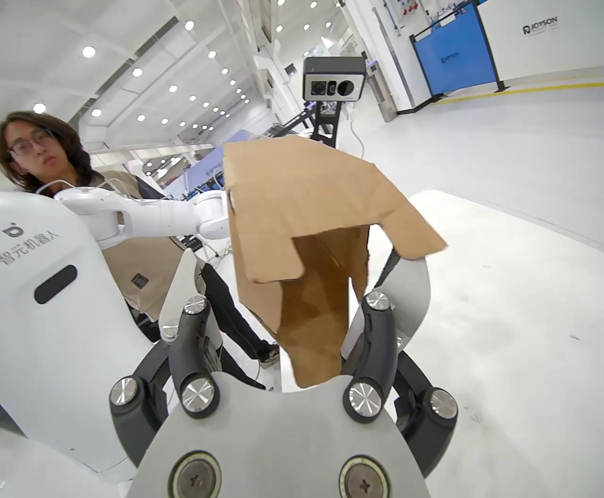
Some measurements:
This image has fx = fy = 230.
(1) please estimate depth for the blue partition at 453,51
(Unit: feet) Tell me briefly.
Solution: Depth: 8.0 ft.
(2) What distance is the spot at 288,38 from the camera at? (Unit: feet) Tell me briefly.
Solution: Depth: 14.1 ft.
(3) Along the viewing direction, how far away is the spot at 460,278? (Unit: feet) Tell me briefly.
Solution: It's 1.4 ft away.
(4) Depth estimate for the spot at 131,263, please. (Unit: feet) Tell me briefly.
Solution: 2.3 ft, roughly.
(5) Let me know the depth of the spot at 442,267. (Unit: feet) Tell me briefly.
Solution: About 1.6 ft.
